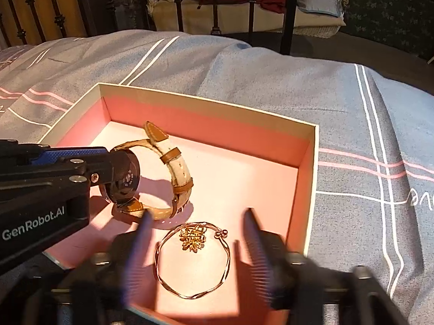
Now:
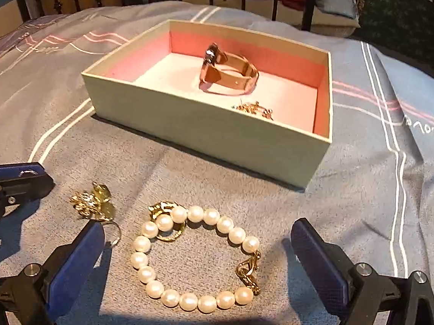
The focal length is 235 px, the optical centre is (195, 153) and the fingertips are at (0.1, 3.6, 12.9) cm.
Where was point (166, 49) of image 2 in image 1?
[103, 119]
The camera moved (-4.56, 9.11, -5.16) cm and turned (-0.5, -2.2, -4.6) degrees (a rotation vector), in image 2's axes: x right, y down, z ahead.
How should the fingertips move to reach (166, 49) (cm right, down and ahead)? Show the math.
Match in image 1: (103, 119)
Lens distortion: too large to triangulate
Estimated depth: about 28.0 cm
Right of the camera: about -3.8 cm
Down from the camera: about -13.4 cm
Offset = (right, down, depth) - fingertips = (-3.8, -13.4, 28.0) - (0.1, 3.6, 12.9) = (-3.9, -17.0, 15.1) cm
Would the fingertips close on that exact spot? no
